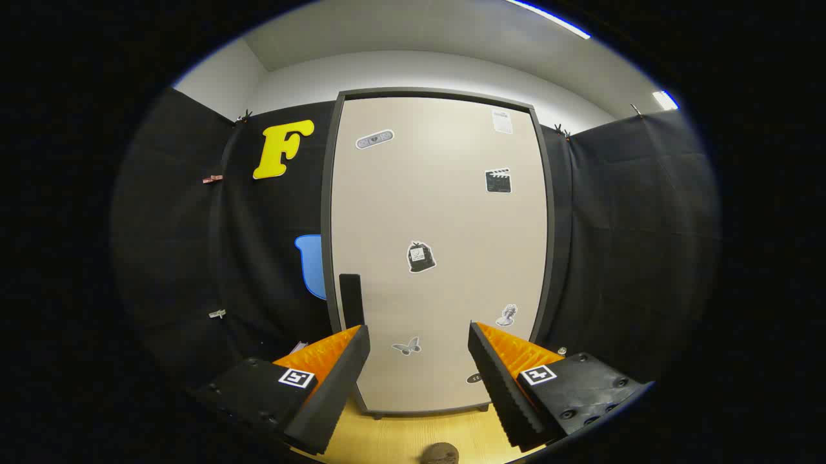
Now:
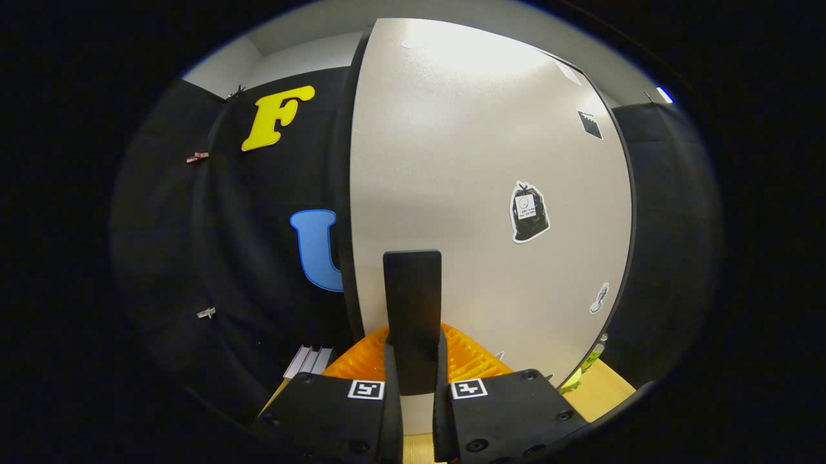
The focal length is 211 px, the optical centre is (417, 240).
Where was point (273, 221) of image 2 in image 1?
[280, 242]
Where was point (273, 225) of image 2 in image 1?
[281, 246]
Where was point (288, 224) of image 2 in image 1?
[293, 245]
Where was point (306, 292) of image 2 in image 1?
[305, 300]
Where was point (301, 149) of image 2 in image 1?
[304, 181]
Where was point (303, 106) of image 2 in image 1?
[304, 140]
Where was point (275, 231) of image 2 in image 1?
[282, 250]
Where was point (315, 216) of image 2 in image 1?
[315, 240]
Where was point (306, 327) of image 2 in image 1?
[303, 328]
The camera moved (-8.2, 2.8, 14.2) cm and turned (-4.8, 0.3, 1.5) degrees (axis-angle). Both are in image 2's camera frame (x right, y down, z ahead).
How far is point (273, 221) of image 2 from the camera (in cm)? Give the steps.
In image 1: (280, 242)
Lens distortion: too large to triangulate
Depth by eye ≈ 54.6 cm
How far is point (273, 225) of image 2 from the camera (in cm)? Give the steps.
In image 1: (281, 246)
Lens distortion: too large to triangulate
Depth by eye ≈ 54.7 cm
